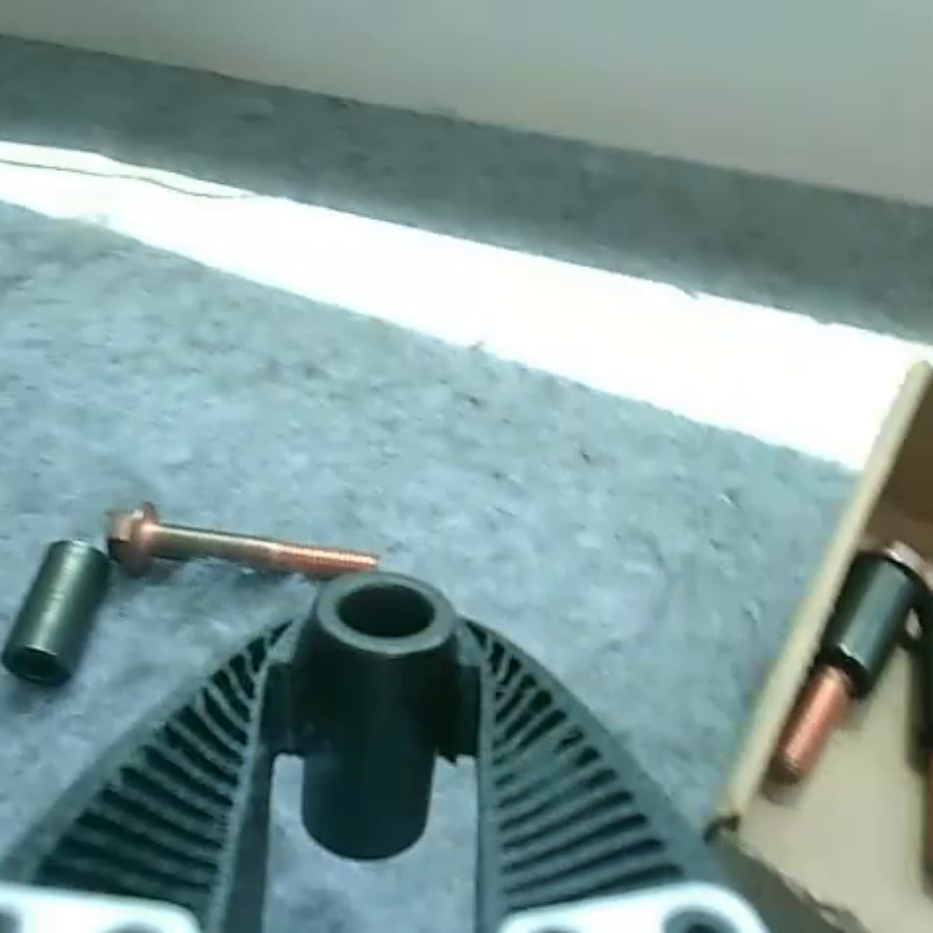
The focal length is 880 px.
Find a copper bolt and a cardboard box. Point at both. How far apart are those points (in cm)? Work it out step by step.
Copper bolt: pixel (822, 704), depth ≈ 21.5 cm
Cardboard box: pixel (822, 853), depth ≈ 20.1 cm
Gap across the image ≈ 3.1 cm
Depth gap = 21.5 - 20.1 = 1.4 cm
Total distance = √(gap across the image² + depth gap²) = √(3.1² + 1.4²) = 3.4 cm
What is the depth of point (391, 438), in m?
0.29
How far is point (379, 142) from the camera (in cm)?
44.5
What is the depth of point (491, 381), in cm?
31.7
